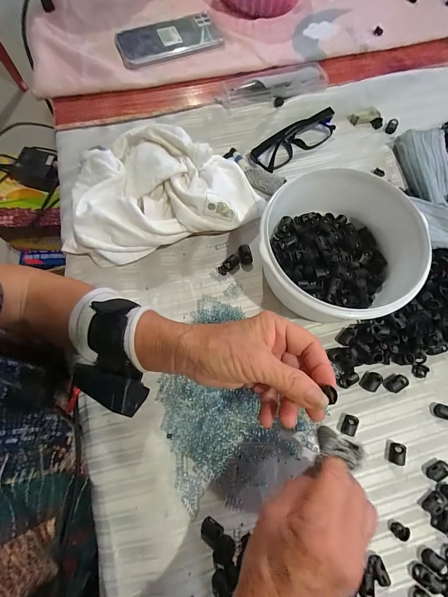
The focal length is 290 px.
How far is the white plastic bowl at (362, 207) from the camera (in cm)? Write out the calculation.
Opposite edges: (259, 244), (431, 245)
Real size ≈ 18.7 cm
Apparent size = √((431 − 259)² + (245 − 244)²) = 172 px
Depth = focal length × real size ÷ apparent size = 290 × 18.7 ÷ 172 = 31.5 cm
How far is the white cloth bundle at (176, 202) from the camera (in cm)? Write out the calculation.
Opposite edges: (62, 248), (251, 186)
Real size ≈ 23.9 cm
Apparent size = √((251 − 62)² + (248 − 186)²) = 199 px
Depth = focal length × real size ÷ apparent size = 290 × 23.9 ÷ 199 = 34.8 cm
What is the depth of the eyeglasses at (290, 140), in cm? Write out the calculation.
Opposite edges: (251, 161), (334, 112)
Real size ≈ 13.0 cm
Apparent size = √((334 − 251)² + (161 − 112)²) = 96 px
Depth = focal length × real size ÷ apparent size = 290 × 13.0 ÷ 96 = 39.3 cm
